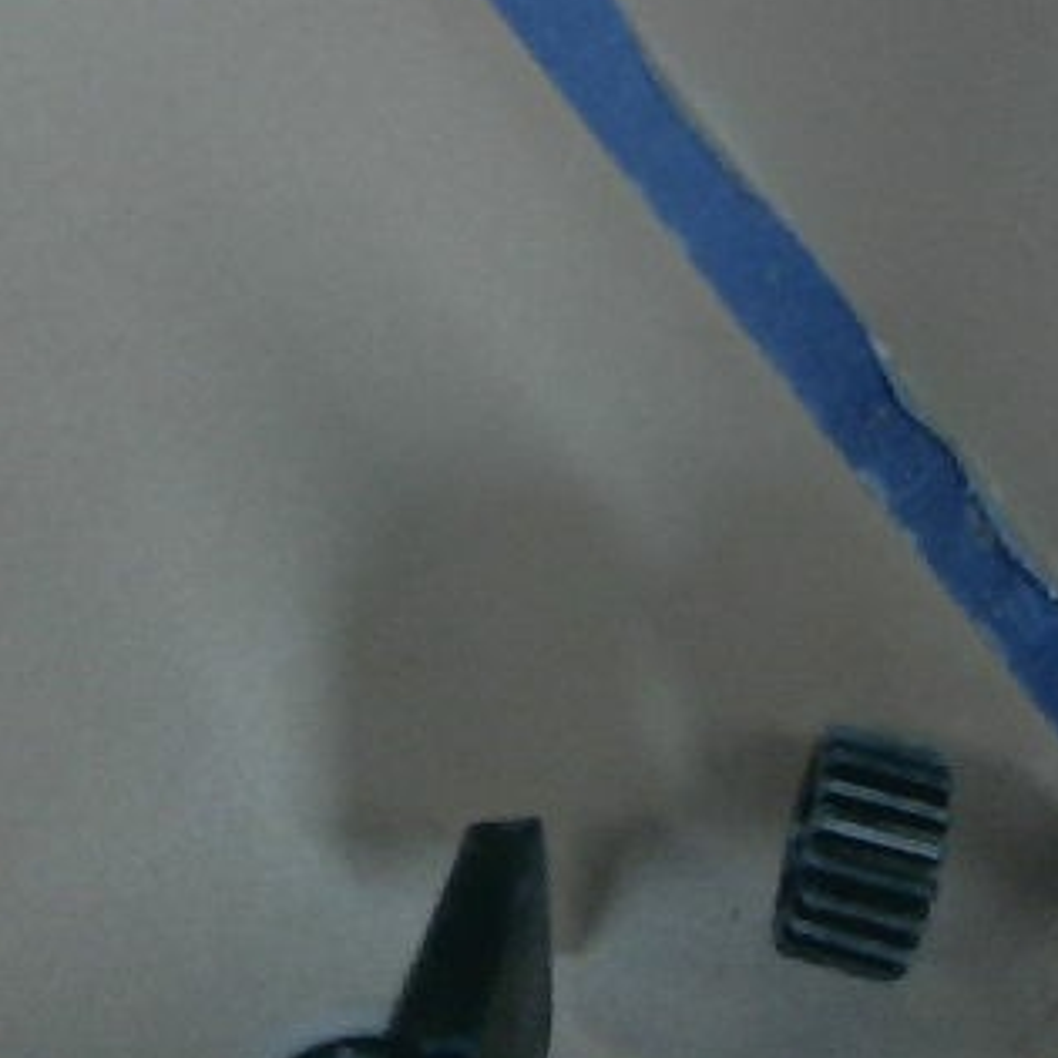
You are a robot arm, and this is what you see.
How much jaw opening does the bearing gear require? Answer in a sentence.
I'd estimate 0.015 m.
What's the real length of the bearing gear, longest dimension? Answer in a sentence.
I make the bearing gear about 0.022 m.
